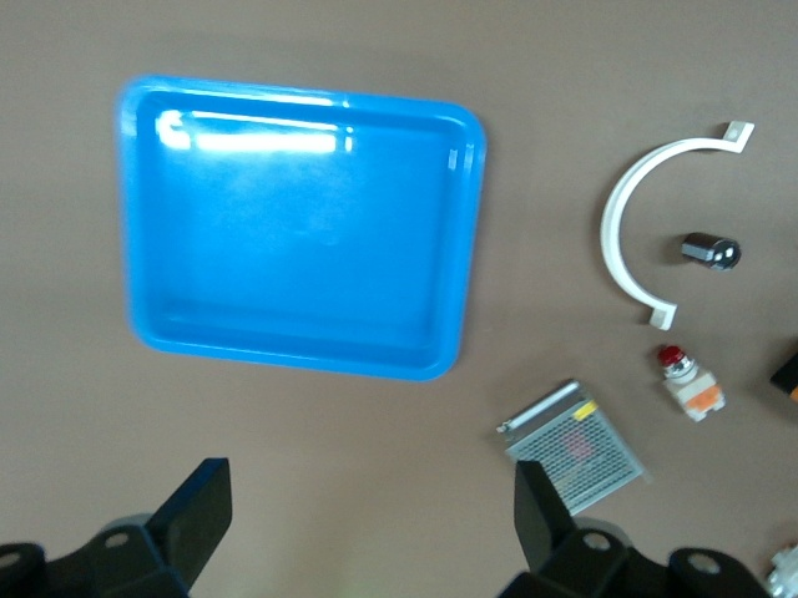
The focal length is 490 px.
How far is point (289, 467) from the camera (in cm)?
56.3
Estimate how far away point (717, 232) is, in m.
0.468
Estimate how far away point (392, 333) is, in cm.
51.0
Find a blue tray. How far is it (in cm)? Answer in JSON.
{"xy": [460, 248], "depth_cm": 45.8}
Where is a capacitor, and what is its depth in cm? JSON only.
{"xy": [711, 248], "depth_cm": 42.8}
